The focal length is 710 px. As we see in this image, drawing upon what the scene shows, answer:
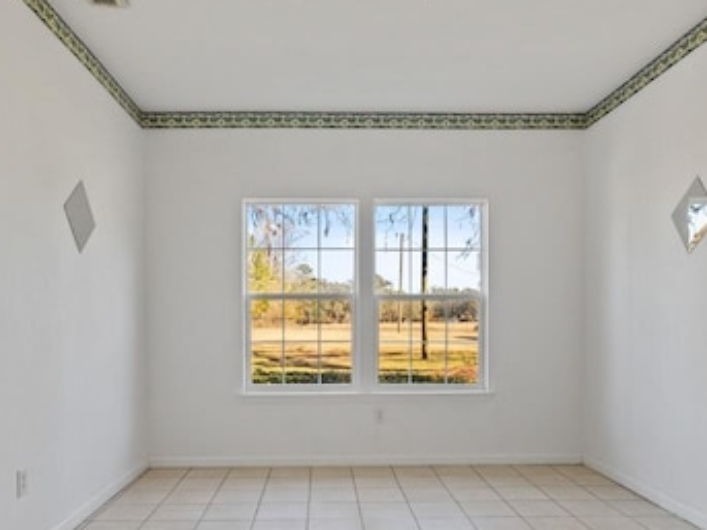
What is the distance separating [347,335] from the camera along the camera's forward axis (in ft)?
18.3

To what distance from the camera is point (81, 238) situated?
13.4 feet

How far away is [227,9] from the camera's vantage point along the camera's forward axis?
12.2 ft

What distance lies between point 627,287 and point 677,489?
1.38 metres

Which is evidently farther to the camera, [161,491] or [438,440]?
[438,440]

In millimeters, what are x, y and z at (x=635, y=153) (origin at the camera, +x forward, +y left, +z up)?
(4773, -1850, 717)

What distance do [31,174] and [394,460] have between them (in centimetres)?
337

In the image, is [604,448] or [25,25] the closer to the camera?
[25,25]

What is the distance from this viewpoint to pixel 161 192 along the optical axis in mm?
5486

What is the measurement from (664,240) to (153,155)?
3675 millimetres

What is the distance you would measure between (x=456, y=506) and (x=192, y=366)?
2310 mm

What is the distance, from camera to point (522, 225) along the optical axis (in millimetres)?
5607

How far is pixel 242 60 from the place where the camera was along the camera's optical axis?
4423 mm

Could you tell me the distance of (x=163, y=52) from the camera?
4.28 meters

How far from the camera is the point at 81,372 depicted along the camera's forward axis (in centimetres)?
399

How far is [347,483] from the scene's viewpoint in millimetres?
4830

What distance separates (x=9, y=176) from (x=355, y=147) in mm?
2919

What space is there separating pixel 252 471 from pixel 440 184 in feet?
8.66

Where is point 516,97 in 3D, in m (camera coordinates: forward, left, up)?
(5.23, -1.16, 1.18)

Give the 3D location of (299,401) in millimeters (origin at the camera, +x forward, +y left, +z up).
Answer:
(5423, 420, -1065)

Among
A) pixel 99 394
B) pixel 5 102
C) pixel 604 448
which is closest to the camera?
pixel 5 102

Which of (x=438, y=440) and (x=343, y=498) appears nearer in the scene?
(x=343, y=498)

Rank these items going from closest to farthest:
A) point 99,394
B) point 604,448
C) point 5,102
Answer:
point 5,102 < point 99,394 < point 604,448
